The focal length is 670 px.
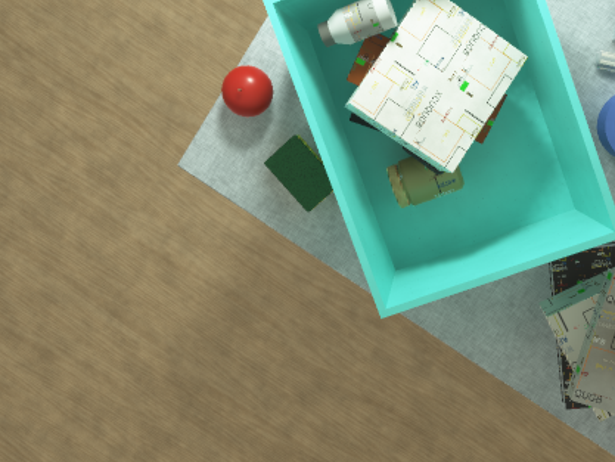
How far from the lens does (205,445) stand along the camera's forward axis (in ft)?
6.049

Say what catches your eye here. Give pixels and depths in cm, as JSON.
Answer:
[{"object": "sponge", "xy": [301, 171], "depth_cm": 99.0}, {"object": "jar", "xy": [421, 182], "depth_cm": 91.7}]

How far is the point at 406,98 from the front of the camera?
0.806 metres

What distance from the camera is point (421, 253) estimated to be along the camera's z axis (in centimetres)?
100.1

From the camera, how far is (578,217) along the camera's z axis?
0.883 metres

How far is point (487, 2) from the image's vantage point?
928 millimetres

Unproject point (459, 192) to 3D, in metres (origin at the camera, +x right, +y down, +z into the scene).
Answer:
(0.227, -0.057, 0.977)

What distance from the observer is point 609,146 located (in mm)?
893

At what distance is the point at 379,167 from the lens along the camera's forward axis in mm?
993

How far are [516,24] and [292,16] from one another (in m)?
0.307

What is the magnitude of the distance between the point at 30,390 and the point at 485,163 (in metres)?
1.474

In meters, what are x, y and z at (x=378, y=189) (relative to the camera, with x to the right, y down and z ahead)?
(0.108, -0.063, 0.999)

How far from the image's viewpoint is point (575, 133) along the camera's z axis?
759mm
